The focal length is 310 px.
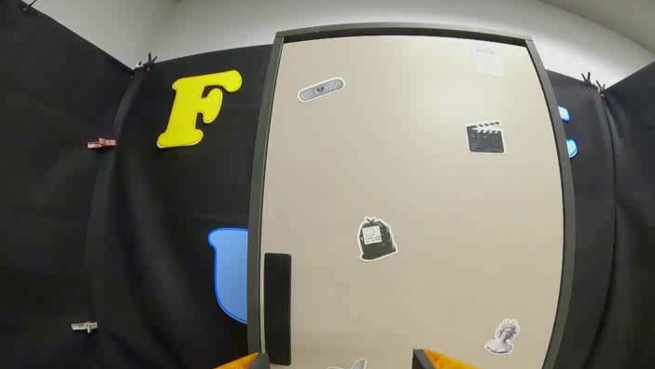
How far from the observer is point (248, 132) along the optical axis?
0.907 metres

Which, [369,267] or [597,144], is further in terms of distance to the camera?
[597,144]

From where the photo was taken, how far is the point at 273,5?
115.9cm

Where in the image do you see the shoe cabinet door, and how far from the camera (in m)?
[410, 251], 0.307 m

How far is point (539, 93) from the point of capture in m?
0.322

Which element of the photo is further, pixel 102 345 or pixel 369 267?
pixel 102 345

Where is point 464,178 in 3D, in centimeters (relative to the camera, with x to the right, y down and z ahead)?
(14.9, -1.1, 31.4)

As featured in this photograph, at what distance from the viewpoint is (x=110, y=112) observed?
0.938 m

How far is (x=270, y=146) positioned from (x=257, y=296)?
21.3cm

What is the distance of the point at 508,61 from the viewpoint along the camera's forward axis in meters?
0.340

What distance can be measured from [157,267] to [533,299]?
3.025 feet

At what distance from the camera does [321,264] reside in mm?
325

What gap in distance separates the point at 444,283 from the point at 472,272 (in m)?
0.034

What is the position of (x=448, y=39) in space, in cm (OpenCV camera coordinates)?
(16.3, -24.1, 36.2)

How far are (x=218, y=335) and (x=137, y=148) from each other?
0.763 metres

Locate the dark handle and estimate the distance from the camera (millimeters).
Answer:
(277,309), 322 millimeters

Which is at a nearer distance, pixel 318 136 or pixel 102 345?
pixel 318 136

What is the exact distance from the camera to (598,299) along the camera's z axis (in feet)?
2.111

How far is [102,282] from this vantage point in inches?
29.51
